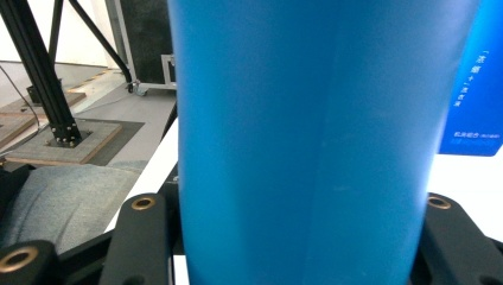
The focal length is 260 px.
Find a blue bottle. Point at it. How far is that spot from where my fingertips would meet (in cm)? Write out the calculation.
Where the fingertips would meet: pixel (271, 157), depth ≈ 11.2 cm
Blue bottle: pixel (309, 130), depth ≈ 4.5 cm
Ahead = object depth - fingertip depth = 4.5 - 11.2 = -6.7 cm
Right of the fingertips ≈ 0.1 cm
Down from the fingertips ≈ -0.9 cm
Distance = √(ahead² + right² + down²) = √((-6.7)² + 0.1² + (-0.9)²) = 6.8 cm
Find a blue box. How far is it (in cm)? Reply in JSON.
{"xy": [473, 89], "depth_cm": 24.9}
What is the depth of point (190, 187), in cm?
6.1
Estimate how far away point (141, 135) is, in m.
1.474
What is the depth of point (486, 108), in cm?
25.9
